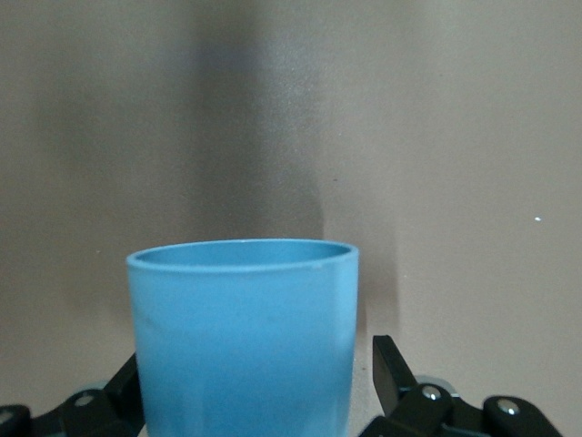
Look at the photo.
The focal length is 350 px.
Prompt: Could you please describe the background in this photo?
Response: The background is a plain, greyish-beige surface with some soft shadows on it.

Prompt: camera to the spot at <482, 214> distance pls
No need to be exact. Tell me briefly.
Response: The spot at <482, 214> sits 0.17 meters from the camera.

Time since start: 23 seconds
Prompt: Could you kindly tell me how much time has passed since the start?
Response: 23 seconds have passed since the start.

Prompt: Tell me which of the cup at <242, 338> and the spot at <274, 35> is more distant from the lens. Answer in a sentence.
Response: Between the spot at <274, 35> and the cup at <242, 338>, the one that lies farther from the camera is the spot at <274, 35>.

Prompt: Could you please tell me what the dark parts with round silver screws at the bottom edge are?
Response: The gripper's fingers

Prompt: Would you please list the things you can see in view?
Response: I can see a blue cup and the black gripper fingers on either side of it.

